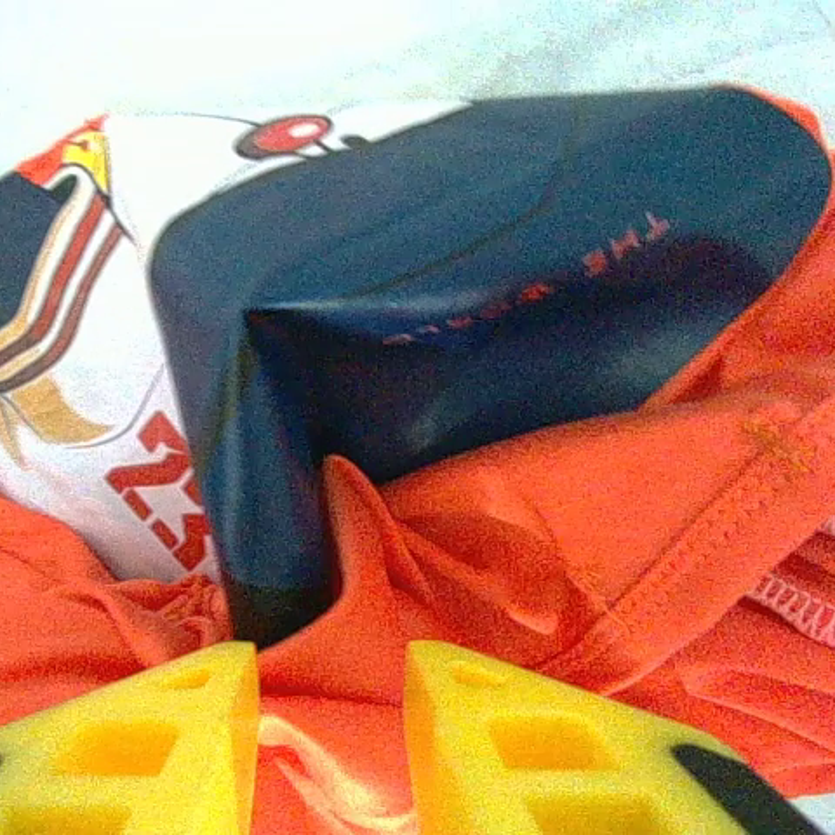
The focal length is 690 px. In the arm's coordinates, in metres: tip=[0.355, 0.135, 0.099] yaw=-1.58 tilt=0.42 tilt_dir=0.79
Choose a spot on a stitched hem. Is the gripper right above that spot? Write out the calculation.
Stitched hem: pixel (825, 616)
Spot straight below the gripper: (371, 606)
Error right in the image ≈ 0.077 m
Error up in the image ≈ -0.008 m
Image right, in the arm's axes = (cos(yaw), sin(yaw)) = (cos(-1.58), sin(-1.58)) = (-0.009, -1.000)
Image up, in the arm's axes = (-sin(yaw), cos(yaw)) = (1.000, -0.009)
Move = error right × image right + error up × image up = 0.077 × (-0.009, -1.000) + (-0.008) × (1.000, -0.009) = (-0.009, -0.077) m
New position = tip + move = (0.355, 0.135) + (-0.009, -0.077) = (0.346, 0.058) m
Length of the move = √((-0.009)² + (-0.077)²) = 0.078 m
Lined up (within 0.02 m)? 0.078 ≥ 0.02, so no
